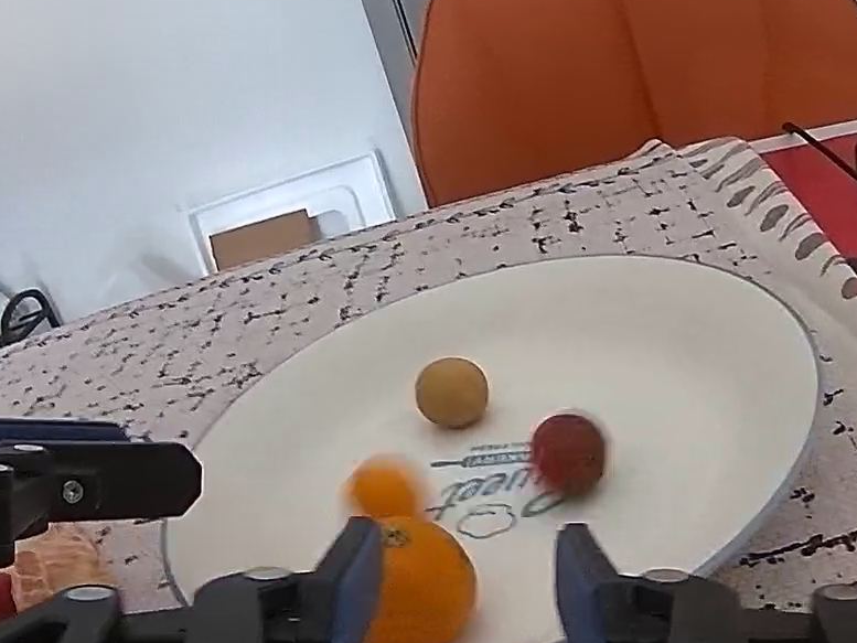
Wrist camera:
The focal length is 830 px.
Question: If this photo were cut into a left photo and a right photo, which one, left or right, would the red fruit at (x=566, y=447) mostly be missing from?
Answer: left

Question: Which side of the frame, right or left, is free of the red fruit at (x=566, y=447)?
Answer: left

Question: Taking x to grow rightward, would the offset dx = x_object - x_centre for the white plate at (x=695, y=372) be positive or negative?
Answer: positive

